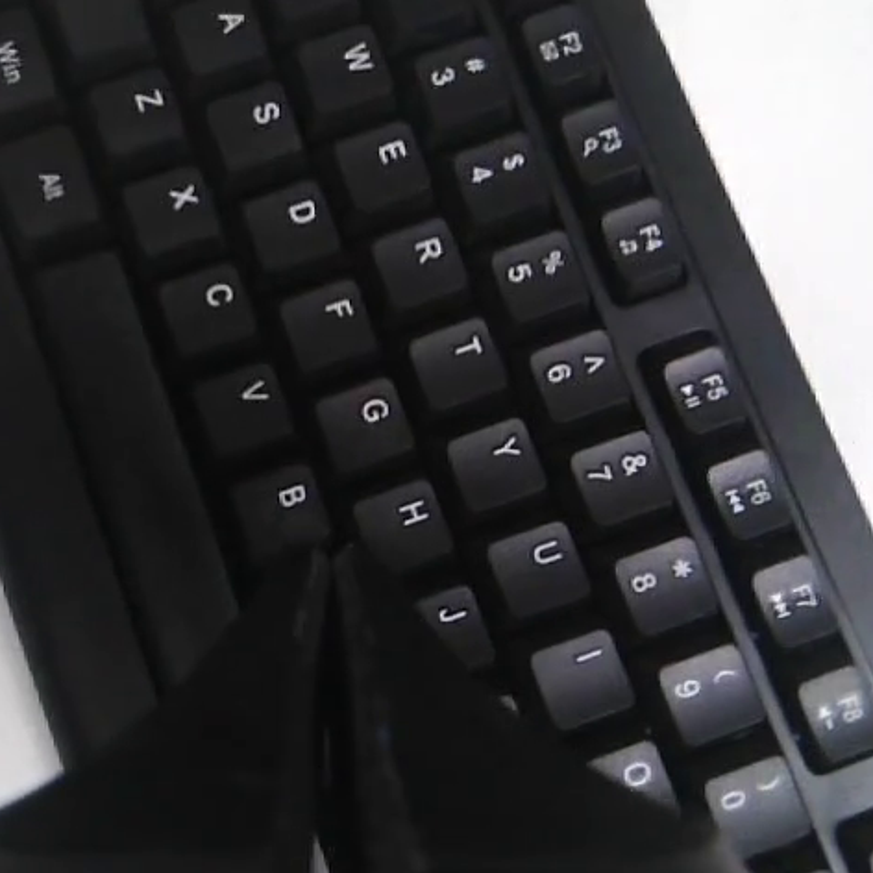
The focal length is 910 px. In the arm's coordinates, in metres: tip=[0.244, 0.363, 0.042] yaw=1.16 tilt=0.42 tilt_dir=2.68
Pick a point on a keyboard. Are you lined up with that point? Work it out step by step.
Keyboard: pixel (285, 276)
Where the gripper would land: (317, 616)
Offset right in the image ≈ -0.008 m
Offset up in the image ≈ 0.060 m
Image right, in the arm's axes = (cos(yaw), sin(yaw)) = (cos(1.16), sin(1.16)) = (0.399, 0.917)
Image up, in the arm's axes = (-sin(yaw), cos(yaw)) = (-0.917, 0.399)
Move = offset right × image right + offset up × image up = -0.008 × (0.399, 0.917) + 0.060 × (-0.917, 0.399) = (-0.058, 0.017) m
Target = tip + move = (0.244, 0.363) + (-0.058, 0.017) = (0.186, 0.380) m
Distance to move = √((-0.058)² + 0.017²) = 0.060 m
Lined up (within 0.02 m)? 0.060 ≥ 0.02, so no
